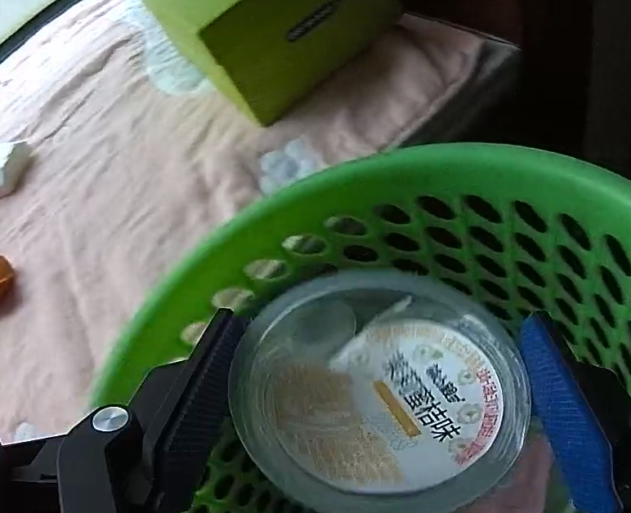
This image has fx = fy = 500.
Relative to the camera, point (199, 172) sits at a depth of 33 centimetres.
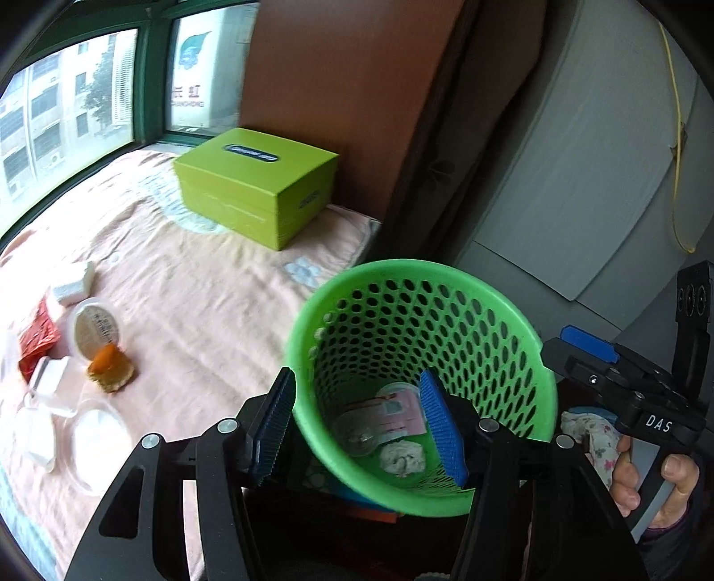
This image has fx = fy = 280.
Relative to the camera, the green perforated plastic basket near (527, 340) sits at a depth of 27 centimetres.
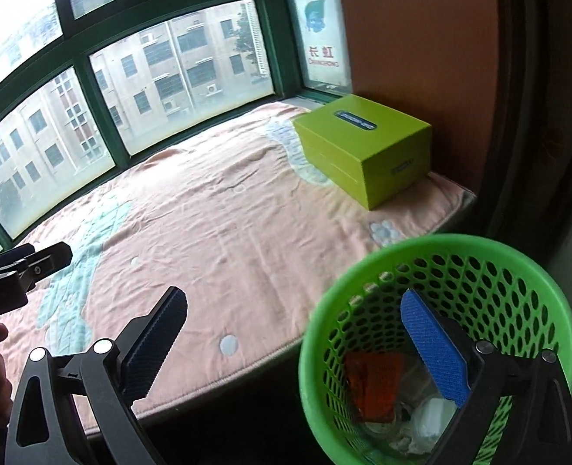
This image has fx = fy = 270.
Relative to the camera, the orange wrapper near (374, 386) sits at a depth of 27 centimetres.
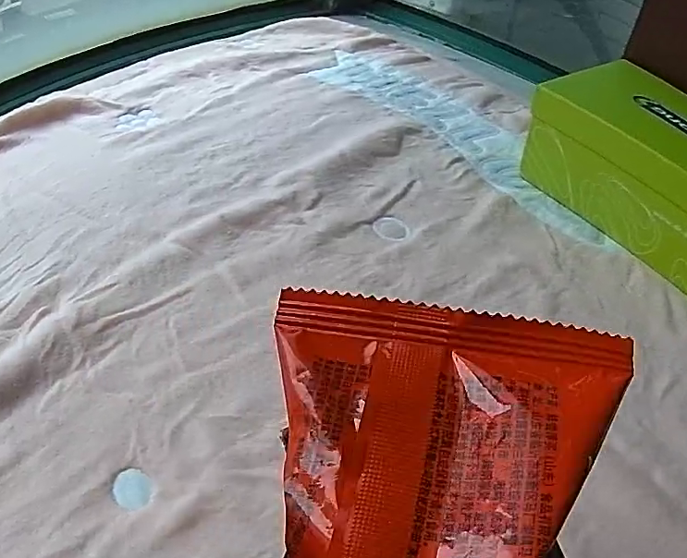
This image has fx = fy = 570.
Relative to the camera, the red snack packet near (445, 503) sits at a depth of 10 centimetres.
